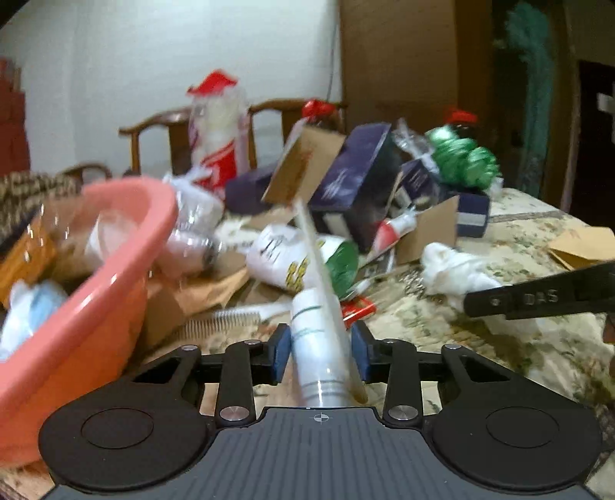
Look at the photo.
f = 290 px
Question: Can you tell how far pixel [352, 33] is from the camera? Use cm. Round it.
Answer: About 107 cm.

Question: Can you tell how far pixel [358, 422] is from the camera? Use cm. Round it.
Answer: About 6 cm.

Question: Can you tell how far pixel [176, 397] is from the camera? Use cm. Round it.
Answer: About 6 cm.

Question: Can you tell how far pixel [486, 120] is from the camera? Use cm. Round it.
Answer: About 70 cm.

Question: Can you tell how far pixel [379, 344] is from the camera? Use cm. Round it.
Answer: About 10 cm.

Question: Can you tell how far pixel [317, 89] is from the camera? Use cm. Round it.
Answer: About 126 cm.

